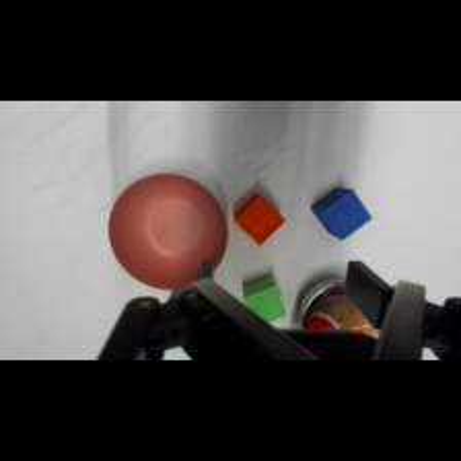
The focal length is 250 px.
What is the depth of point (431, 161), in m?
0.41
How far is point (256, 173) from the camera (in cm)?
40.4
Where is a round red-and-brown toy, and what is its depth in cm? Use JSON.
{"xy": [328, 309], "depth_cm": 39.1}
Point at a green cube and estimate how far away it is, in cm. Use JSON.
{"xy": [264, 295], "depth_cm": 39.9}
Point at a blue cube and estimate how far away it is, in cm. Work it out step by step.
Pixel: (340, 213)
Edge pixels: (323, 225), (359, 198)
Apparent size = √((359 − 323)² + (225 − 198)²) = 45 px
Actual size ≈ 6.3 cm
Distance from the camera = focal length × actual size ÷ apparent size = 250 × 6.3 ÷ 45 = 35.0 cm
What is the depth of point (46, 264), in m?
0.42
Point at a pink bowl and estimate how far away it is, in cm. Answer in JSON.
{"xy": [167, 229], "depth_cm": 41.4}
